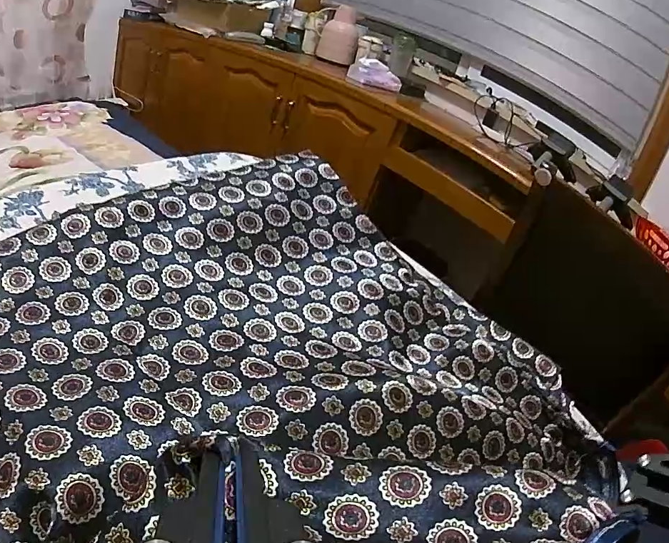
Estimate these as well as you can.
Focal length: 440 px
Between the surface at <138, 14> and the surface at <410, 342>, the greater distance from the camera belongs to the surface at <138, 14>.
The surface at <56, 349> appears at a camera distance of fifteen centimetres.
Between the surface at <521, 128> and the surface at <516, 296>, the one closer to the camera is the surface at <516, 296>.
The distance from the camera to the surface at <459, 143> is one hundred nineteen centimetres.
